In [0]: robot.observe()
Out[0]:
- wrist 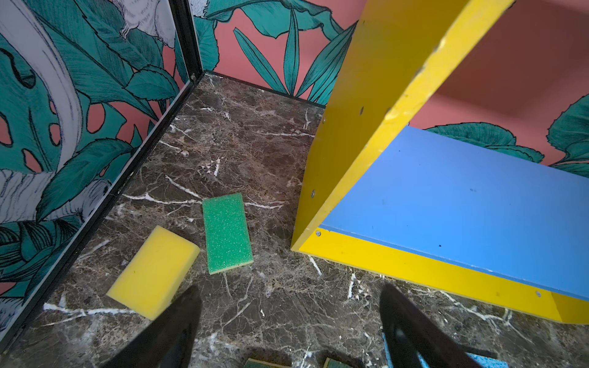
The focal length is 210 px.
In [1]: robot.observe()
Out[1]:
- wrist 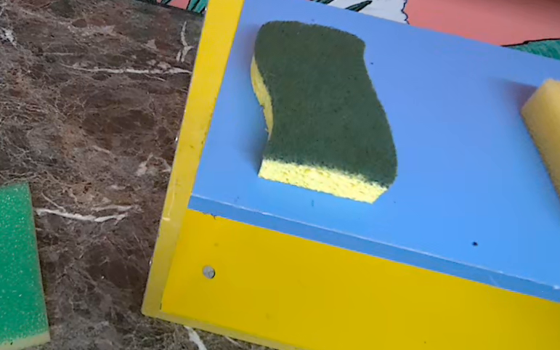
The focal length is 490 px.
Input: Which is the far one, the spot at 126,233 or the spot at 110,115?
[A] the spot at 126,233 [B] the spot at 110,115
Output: B
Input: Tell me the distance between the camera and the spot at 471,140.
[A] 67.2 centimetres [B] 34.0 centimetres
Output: B
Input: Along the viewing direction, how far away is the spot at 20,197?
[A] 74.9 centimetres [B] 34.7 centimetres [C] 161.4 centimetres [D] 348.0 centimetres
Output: B
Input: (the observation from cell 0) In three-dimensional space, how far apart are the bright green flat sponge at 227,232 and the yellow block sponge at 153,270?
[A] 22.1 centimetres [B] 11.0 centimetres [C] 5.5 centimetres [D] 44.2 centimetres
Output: B
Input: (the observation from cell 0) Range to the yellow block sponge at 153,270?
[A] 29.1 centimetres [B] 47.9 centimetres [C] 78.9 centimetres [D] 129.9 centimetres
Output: A
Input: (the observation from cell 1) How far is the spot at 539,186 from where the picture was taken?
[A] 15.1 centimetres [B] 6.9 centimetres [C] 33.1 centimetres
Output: C
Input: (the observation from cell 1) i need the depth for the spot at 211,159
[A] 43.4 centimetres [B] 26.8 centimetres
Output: B
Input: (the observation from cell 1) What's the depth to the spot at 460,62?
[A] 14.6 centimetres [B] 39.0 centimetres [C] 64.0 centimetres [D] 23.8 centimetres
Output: B
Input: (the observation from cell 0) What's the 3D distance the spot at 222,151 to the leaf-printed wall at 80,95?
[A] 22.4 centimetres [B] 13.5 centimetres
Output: A
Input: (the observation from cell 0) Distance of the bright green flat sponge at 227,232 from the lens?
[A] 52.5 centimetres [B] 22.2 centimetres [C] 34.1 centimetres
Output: C
